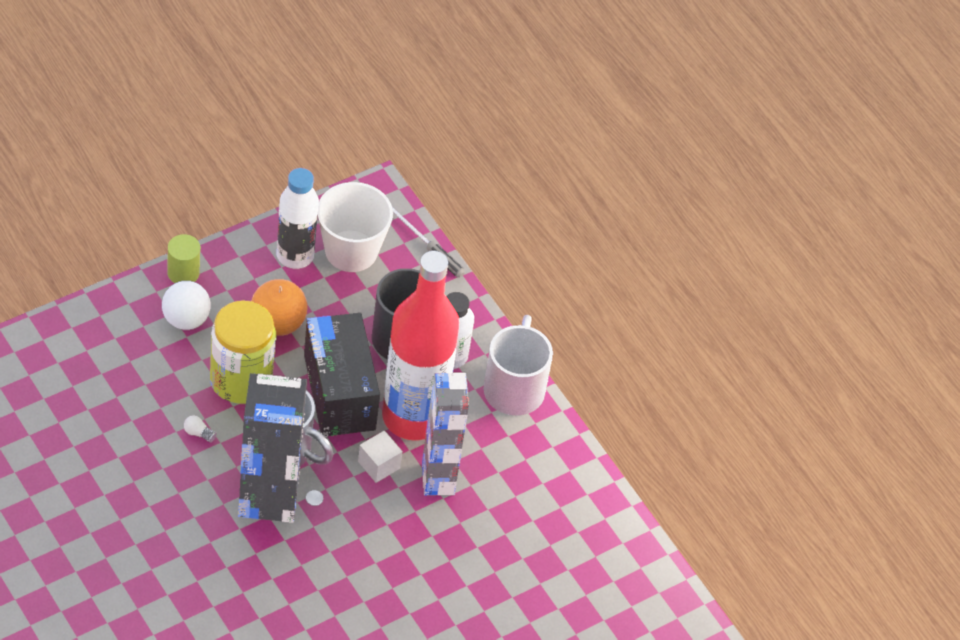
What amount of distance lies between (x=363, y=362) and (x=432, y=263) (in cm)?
23.4

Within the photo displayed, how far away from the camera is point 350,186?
3.754m

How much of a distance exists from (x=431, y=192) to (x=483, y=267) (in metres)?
0.157

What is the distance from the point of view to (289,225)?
370.1 centimetres

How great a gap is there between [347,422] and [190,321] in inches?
9.06

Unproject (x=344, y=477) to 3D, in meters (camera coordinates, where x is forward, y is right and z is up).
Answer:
(3.594, -0.159, -0.184)

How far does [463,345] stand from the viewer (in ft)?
12.032

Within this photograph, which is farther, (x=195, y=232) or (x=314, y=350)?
(x=195, y=232)

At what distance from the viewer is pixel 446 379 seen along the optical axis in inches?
136.27

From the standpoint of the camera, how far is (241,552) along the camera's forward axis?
3521 mm

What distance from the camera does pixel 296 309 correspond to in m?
3.666

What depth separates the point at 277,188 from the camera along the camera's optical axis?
4.607m

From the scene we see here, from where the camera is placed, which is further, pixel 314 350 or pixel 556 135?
pixel 556 135

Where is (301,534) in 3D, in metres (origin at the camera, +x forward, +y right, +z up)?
(3.543, -0.206, -0.248)

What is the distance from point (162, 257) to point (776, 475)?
1.069 m

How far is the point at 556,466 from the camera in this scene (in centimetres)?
363.1
